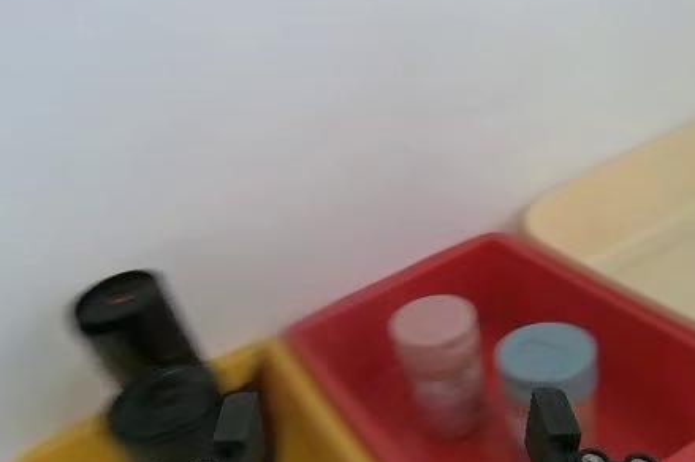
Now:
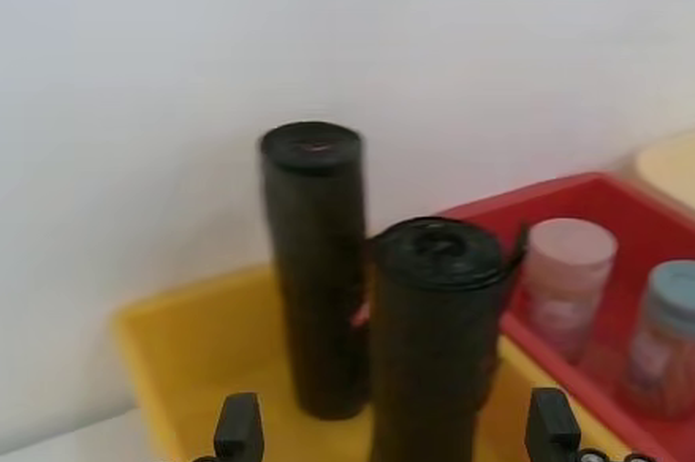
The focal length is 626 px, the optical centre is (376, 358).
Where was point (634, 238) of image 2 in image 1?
[530, 294]
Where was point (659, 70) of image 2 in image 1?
[529, 124]
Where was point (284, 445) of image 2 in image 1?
out of view
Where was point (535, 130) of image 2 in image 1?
[404, 212]
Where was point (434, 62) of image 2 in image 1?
[264, 182]
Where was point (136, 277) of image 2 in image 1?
[26, 427]
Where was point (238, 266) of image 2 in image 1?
hidden
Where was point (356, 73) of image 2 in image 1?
[183, 212]
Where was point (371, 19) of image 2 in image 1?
[181, 164]
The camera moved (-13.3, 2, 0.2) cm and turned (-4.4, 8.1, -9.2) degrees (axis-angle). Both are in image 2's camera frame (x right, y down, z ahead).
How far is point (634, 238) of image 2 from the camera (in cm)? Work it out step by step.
In image 1: (530, 294)
Lens distortion: small
Corrected for the turn = (530, 294) rotated by (4.4, -8.1, 9.2) degrees = (452, 265)
Parallax in x = 452 - 634 = -182 px
Pixels from centre = 452 - 376 = 76 px
Depth = (focal length × move right - pixels from centre × move ahead) / parallax = (626 × (-13.3) - 76 × 0.2) / (-182) = (-8325.8 - 15.2) / (-182) = -8341 / (-182) = 45.8 cm
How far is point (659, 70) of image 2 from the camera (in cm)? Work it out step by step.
In image 1: (529, 124)
Lens distortion: small
Corrected for the turn = (529, 124) rotated by (4.4, -8.1, 9.2) degrees = (480, 96)
Parallax in x = 480 - 659 = -179 px
Pixels from centre = 480 - 376 = 104 px
Depth = (focal length × move right - pixels from centre × move ahead) / parallax = (626 × (-13.3) - 104 × 0.2) / (-179) = (-8325.8 - 20.8) / (-179) = -8346.6 / (-179) = 46.6 cm
